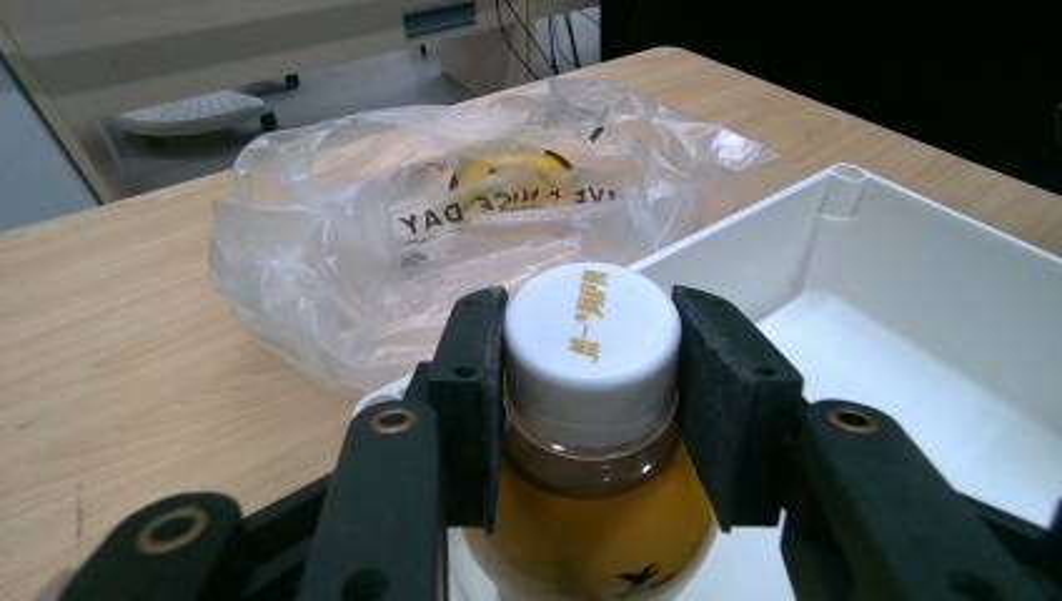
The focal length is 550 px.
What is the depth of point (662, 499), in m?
0.088
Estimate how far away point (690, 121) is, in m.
0.351
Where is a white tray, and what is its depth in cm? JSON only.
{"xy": [900, 299], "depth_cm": 30.3}
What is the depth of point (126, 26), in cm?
110.9
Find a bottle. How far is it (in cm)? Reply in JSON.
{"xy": [602, 534], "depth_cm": 8.5}
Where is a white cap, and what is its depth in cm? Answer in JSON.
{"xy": [592, 319], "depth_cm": 9.1}
